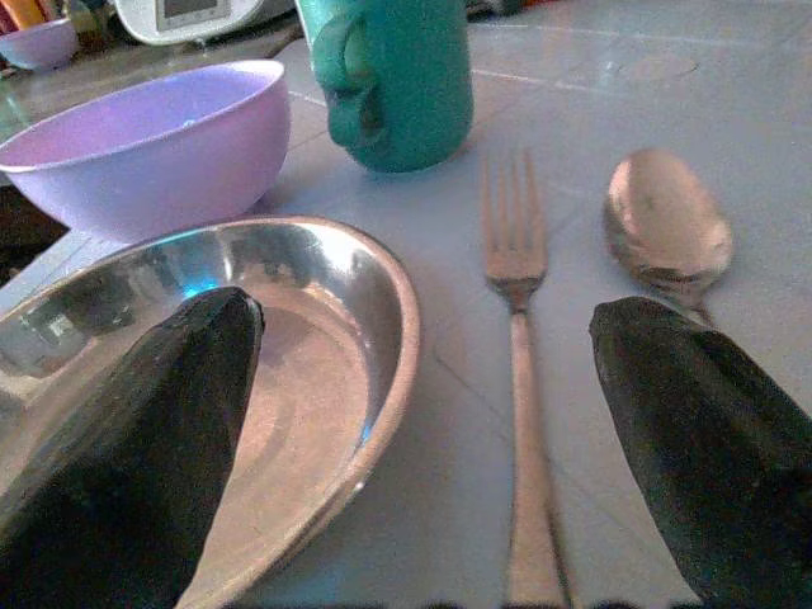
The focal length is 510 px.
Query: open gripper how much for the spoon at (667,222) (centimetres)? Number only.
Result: 4.8
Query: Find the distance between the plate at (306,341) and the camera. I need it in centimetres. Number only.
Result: 17.4
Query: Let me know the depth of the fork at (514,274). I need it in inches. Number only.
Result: 7.2
